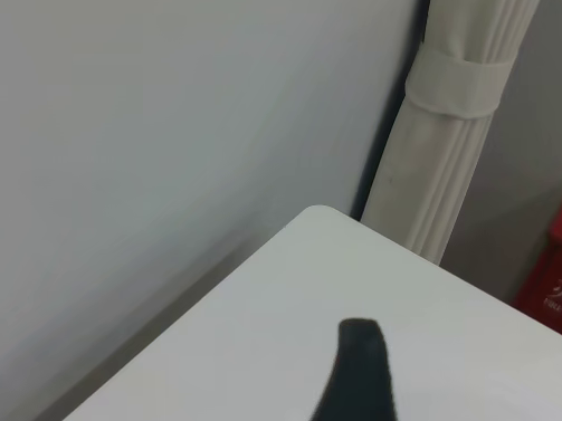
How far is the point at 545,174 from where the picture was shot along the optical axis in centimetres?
170.1

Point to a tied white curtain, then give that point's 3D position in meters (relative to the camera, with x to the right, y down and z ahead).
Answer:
[466, 111], at (0.323, -0.174, 1.193)

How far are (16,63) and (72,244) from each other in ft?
0.684

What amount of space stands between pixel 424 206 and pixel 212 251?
0.564 meters

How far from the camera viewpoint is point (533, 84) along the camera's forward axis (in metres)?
1.591

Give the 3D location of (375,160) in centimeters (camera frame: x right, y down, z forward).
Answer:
(19.4, -10.3, 139.5)

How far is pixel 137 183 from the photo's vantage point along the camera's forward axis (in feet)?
2.298

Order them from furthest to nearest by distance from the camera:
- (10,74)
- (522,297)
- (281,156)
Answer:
(522,297) → (281,156) → (10,74)

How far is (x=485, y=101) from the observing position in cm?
120.0

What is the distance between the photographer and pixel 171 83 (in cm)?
66.7

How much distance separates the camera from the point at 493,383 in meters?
0.719

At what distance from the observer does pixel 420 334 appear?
0.757 meters

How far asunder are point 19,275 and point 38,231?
0.044 m

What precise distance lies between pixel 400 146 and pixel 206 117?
25.55 inches

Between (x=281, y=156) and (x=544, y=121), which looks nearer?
(x=281, y=156)

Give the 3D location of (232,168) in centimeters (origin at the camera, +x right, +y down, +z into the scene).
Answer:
(-6.1, -5.4, 86.3)

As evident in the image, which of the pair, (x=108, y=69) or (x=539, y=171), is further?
(x=539, y=171)

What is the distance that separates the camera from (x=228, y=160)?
2.770ft
